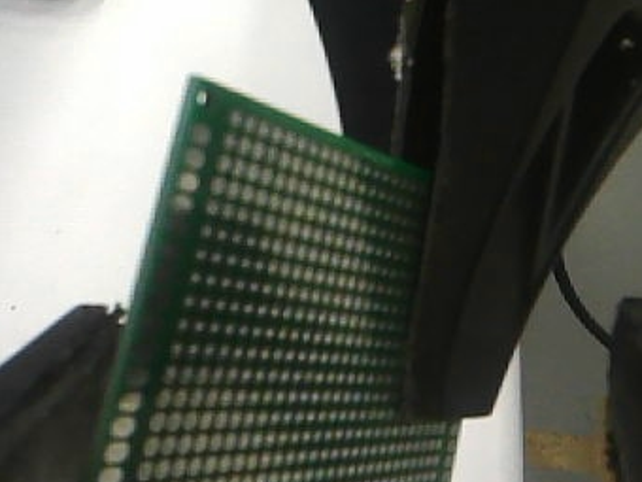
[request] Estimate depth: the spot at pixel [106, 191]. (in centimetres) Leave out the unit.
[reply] 34.1
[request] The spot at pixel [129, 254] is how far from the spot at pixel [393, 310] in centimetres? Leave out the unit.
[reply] 20.7
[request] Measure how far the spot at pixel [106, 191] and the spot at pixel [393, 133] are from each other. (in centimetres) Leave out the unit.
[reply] 22.1
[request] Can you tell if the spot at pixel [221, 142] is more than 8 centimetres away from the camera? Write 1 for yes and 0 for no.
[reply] 1
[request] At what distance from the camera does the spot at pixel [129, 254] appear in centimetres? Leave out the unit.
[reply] 32.7
